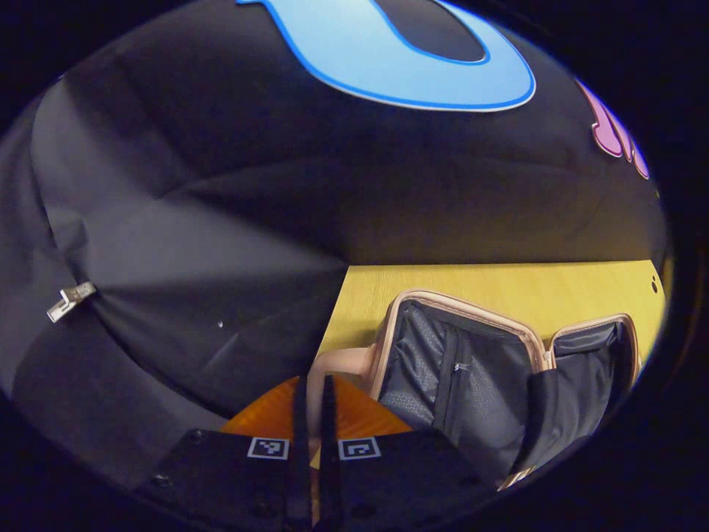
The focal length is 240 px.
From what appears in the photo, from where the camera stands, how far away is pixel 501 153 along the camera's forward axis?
23.1 cm

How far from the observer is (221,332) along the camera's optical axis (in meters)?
0.417

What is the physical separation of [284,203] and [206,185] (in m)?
0.139

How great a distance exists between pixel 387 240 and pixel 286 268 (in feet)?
0.680

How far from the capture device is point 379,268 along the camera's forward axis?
0.485 metres

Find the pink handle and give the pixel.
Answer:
(336,366)

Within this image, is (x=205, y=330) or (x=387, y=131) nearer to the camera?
(x=387, y=131)

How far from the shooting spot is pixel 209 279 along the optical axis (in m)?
0.391

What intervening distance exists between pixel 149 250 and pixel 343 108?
0.395 metres

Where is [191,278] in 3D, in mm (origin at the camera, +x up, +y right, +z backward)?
(-26, -298, -367)

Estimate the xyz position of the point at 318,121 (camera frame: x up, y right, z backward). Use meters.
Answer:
(0.198, -0.036, -0.236)

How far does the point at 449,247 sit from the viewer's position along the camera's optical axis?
0.422 meters

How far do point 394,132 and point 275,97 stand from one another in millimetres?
151

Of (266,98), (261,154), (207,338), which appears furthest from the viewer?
(207,338)

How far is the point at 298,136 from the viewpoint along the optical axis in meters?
0.255

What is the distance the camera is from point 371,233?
0.412 meters

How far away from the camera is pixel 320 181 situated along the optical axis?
32.1 centimetres

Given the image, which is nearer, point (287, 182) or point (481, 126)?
point (481, 126)
